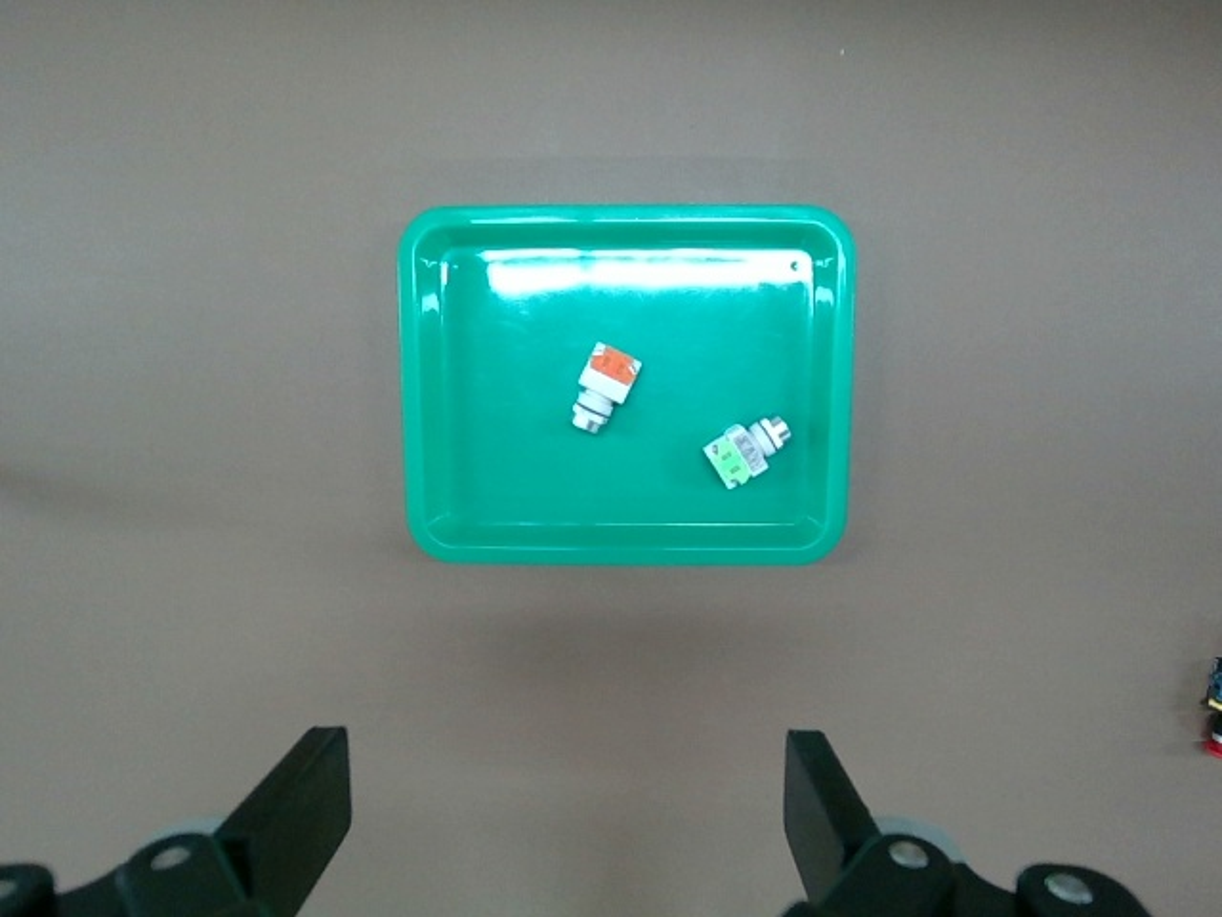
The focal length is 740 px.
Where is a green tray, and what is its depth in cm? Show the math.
Position in the image: (728, 297)
Edge pixels: (403, 385), (850, 385)
Size in the image = 850 - 403 = 447 px
True size ~ 32.9 cm
Distance = focal length * true size / size in the image = 740 * 32.9 / 447 = 54.5 cm
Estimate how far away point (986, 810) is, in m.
0.611
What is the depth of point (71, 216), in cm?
56.4
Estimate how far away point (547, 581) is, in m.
0.594
